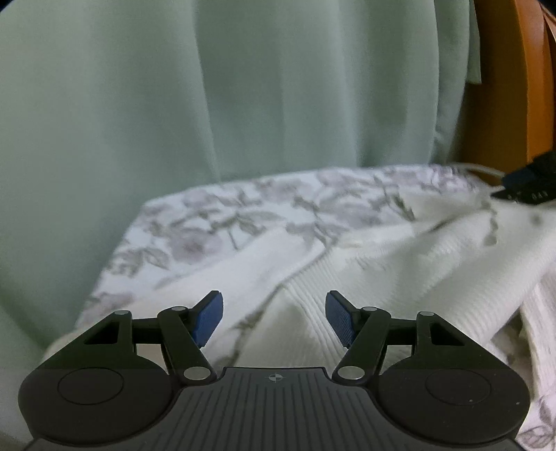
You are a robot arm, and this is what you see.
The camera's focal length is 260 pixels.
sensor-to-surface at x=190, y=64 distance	30 cm.
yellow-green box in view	No.
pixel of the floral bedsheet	x=215, y=222
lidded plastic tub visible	No.
